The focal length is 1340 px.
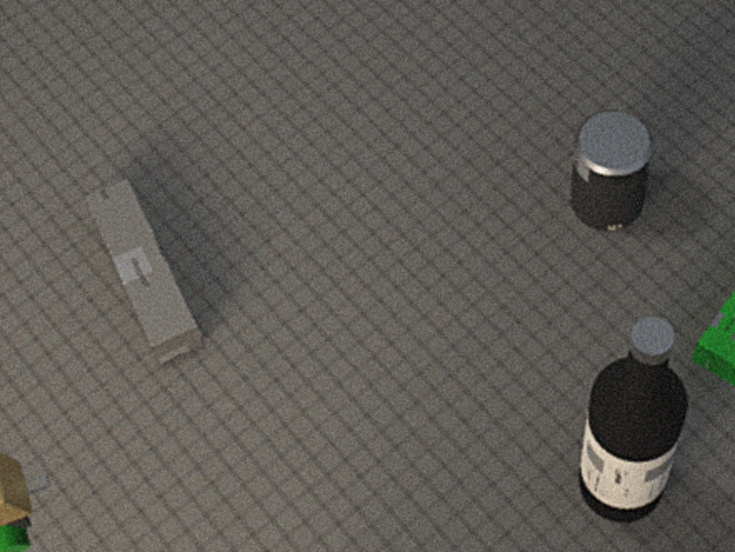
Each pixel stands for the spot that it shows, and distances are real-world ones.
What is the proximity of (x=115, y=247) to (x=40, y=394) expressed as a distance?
15.7 centimetres

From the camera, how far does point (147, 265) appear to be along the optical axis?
1.31m

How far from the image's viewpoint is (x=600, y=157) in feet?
4.07

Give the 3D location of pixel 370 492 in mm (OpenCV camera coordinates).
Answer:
(3, 196, 1222)

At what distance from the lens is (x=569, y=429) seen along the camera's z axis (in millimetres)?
1233

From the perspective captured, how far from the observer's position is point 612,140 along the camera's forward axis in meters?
1.25

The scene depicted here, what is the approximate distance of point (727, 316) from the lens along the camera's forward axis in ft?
4.04

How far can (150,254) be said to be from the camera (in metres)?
1.32

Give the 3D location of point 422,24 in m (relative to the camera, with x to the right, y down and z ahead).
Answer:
(0.061, -0.277, 1.474)

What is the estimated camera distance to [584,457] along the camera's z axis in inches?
44.74

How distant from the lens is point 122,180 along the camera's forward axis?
136.2 cm

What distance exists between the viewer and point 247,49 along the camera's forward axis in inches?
58.21

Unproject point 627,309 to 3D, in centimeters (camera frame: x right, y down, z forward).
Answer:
(25.1, 3.2, 128.6)
